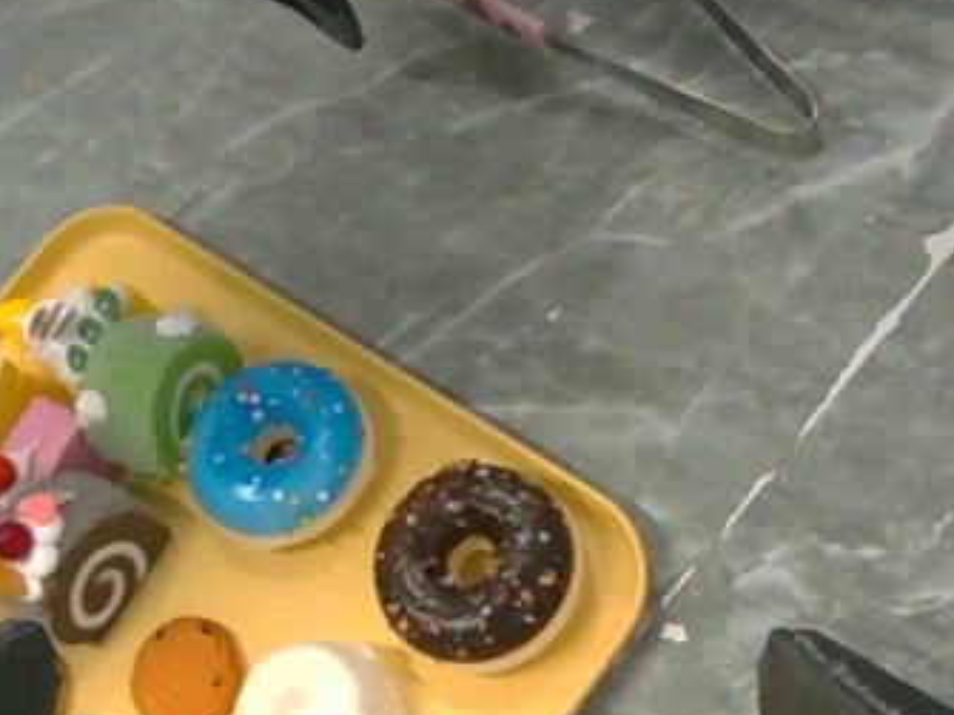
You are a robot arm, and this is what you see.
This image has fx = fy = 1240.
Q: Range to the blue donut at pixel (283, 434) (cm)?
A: 44.9
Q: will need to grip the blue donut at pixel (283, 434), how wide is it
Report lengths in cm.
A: 6.4
